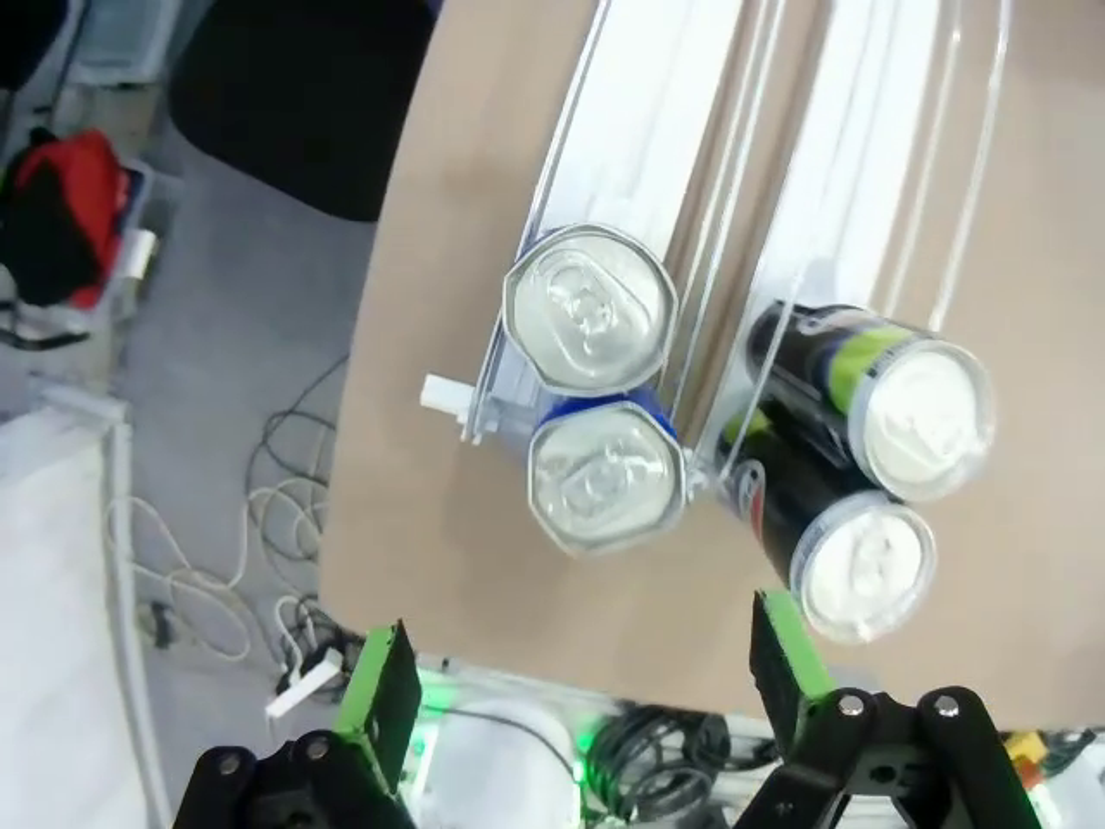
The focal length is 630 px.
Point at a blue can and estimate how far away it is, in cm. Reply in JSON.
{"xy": [608, 465], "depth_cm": 19.3}
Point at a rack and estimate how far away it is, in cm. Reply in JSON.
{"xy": [872, 147], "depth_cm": 28.5}
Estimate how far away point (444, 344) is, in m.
0.33
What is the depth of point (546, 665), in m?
0.39
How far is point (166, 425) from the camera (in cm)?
127.6
